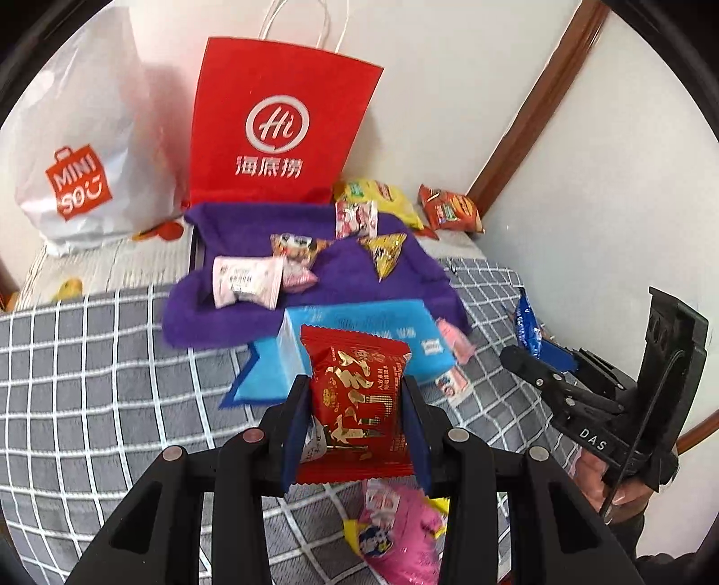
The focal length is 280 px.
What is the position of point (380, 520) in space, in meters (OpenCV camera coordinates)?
(0.019, 0.147, 0.156)

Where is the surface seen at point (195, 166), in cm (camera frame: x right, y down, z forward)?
(-21.2, -19.6, 28.8)

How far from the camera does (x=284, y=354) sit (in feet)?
0.823

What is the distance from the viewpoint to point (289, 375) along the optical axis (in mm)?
239

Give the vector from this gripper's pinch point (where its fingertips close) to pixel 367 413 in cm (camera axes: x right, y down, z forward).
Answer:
(0.5, 0.4, -2.8)

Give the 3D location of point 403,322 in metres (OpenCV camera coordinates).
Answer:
(0.048, 0.010, 0.267)

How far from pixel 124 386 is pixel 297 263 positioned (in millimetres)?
220

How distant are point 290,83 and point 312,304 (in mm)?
281

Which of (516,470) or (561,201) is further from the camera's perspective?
(561,201)

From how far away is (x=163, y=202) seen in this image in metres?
0.299

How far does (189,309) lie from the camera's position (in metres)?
0.219

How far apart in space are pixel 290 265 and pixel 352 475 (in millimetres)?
226

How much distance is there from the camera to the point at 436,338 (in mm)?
273

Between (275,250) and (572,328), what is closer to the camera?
(275,250)

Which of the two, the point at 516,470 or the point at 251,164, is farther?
the point at 251,164

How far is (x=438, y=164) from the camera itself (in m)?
0.569

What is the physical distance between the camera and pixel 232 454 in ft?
0.208

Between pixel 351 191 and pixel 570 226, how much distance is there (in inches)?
20.31

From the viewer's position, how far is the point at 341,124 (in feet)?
1.039

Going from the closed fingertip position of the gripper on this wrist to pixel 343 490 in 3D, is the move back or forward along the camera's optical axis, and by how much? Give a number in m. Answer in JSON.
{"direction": "forward", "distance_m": 0.071}

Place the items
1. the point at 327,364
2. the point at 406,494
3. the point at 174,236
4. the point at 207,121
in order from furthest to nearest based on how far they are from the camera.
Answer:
the point at 174,236
the point at 207,121
the point at 406,494
the point at 327,364

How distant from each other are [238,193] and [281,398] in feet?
0.959

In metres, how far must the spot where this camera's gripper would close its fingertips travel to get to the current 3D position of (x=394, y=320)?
0.143

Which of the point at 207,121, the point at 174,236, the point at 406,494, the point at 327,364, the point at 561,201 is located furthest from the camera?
the point at 561,201

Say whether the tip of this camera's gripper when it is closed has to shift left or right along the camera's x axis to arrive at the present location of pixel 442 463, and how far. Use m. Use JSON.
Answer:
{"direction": "right", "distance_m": 0.025}

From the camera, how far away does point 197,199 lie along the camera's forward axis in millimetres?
327

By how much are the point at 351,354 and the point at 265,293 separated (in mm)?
179
